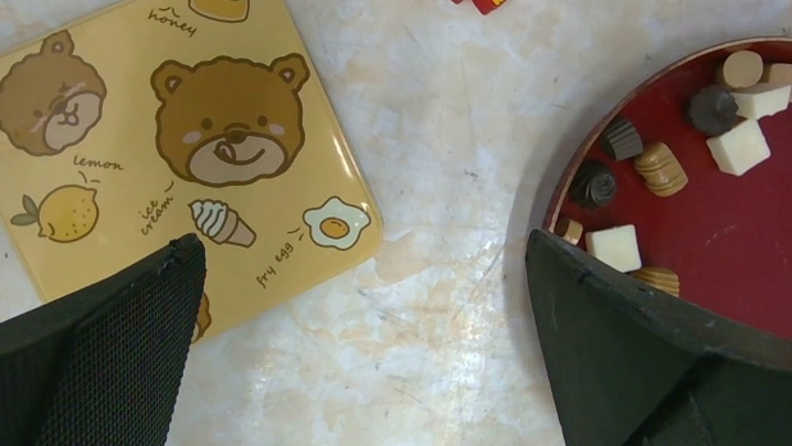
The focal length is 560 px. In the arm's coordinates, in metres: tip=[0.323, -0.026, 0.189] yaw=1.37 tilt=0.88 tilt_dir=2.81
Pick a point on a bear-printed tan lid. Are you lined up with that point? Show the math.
Bear-printed tan lid: at (159, 136)
Where the gripper would land if lowered straight down: (320, 210)
Offset right in the image: about -0.086 m
Offset up in the image: about 0.040 m
Image right, in the arm's axes = (cos(yaw), sin(yaw)) = (cos(1.37), sin(1.37)) = (0.199, 0.980)
Image up, in the arm's axes = (-sin(yaw), cos(yaw)) = (-0.980, 0.199)
Move = offset right * image right + offset up * image up = -0.086 * (0.199, 0.980) + 0.040 * (-0.980, 0.199) = (-0.056, -0.076) m
New position = tip + move = (0.323, -0.026) + (-0.056, -0.076) = (0.267, -0.102) m
Length of the move = sqrt((-0.056)^2 + (-0.076)^2) = 0.094 m
Lined up (within 0.02 m)? 0.094 >= 0.02, so no
